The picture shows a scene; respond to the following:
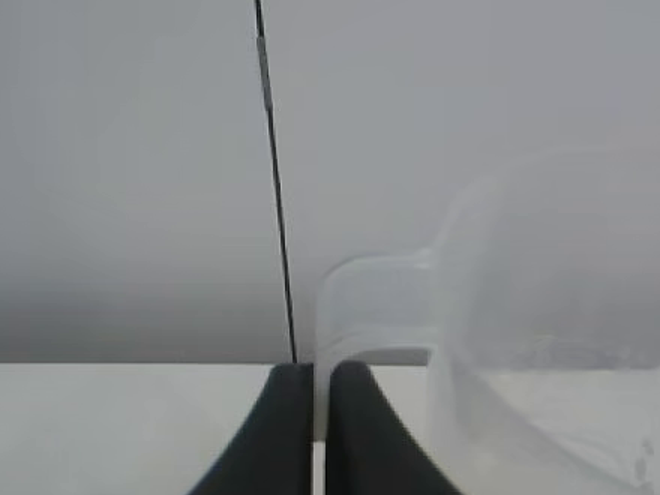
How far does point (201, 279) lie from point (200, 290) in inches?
0.41

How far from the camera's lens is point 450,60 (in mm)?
417

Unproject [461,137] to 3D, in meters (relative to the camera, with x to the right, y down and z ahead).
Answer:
(0.076, -0.064, 0.447)

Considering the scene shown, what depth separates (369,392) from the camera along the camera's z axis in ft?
0.35

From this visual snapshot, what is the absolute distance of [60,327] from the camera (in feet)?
1.86

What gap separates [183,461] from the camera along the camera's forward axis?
423 mm

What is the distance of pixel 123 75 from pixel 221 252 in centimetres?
13.8

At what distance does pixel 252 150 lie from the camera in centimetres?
46.3

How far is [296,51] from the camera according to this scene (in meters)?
0.42

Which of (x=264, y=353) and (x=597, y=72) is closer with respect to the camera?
(x=597, y=72)

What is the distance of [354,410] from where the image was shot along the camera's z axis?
101 millimetres

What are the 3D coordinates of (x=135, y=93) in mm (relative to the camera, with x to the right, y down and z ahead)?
(-110, -87, 437)

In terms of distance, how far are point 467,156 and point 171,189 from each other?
0.599 ft

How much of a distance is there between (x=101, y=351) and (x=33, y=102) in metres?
0.21

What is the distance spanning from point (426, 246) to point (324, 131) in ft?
0.35

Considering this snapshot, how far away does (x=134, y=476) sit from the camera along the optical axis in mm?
419

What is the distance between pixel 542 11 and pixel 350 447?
35.1 cm

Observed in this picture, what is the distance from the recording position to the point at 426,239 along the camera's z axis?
1.634ft

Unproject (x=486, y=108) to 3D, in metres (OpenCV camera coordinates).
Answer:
(0.088, -0.078, 0.434)
